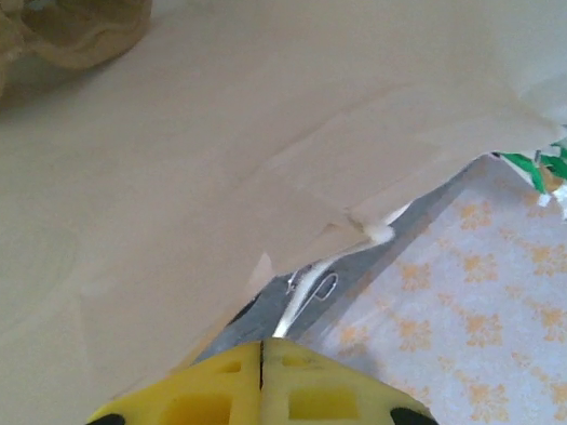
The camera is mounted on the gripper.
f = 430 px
viewer distance to the spot at pixel column 414, row 296 ... 68cm
depth at the spot at pixel column 424, row 320 ... 66cm
camera depth of the spot at pixel column 538, row 377 ... 56cm
the spot at pixel column 538, row 377 distance from the spot at pixel column 453, row 308 ... 13cm
